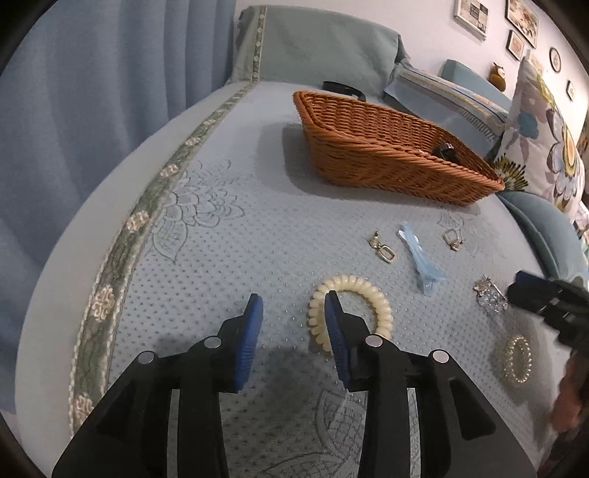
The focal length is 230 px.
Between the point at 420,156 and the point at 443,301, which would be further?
the point at 420,156

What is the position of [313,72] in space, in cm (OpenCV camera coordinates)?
(9.0, -78.5, 82.5)

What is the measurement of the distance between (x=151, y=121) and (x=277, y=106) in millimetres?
317

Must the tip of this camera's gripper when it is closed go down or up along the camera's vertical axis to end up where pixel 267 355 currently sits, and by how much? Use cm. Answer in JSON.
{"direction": "down", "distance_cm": 2.6}

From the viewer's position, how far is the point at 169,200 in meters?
0.191

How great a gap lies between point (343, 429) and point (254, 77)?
114.3 centimetres

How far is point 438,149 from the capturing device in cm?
24.7

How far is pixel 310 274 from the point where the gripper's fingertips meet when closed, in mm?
28

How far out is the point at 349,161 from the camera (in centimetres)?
18.5

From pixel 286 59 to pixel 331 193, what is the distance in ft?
3.207

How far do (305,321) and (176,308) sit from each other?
8.1 cm

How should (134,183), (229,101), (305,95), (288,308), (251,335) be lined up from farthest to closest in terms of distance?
1. (229,101)
2. (305,95)
3. (134,183)
4. (288,308)
5. (251,335)

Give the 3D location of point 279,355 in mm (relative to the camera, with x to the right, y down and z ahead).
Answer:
(-8, 62, 113)

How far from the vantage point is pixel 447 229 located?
0.674 ft

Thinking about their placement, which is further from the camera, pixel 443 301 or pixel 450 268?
pixel 450 268

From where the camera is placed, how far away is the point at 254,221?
0.589 ft

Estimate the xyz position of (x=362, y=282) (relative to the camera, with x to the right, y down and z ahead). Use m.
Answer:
(0.047, 0.027, 0.148)

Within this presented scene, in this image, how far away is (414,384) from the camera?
0.201ft

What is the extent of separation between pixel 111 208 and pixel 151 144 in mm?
172

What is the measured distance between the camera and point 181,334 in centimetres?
11.3

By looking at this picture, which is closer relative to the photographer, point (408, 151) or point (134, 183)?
point (408, 151)

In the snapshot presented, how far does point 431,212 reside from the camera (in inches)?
8.72

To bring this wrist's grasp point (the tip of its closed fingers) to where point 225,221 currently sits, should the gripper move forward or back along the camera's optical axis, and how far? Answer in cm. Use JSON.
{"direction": "forward", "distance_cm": 4.7}

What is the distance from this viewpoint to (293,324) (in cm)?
12.7

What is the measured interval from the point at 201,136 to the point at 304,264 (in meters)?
0.267

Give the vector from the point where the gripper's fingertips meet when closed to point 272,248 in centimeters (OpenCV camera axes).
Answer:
(-1.5, -3.1, 3.3)

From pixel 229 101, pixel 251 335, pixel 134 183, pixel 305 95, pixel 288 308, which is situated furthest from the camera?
pixel 229 101
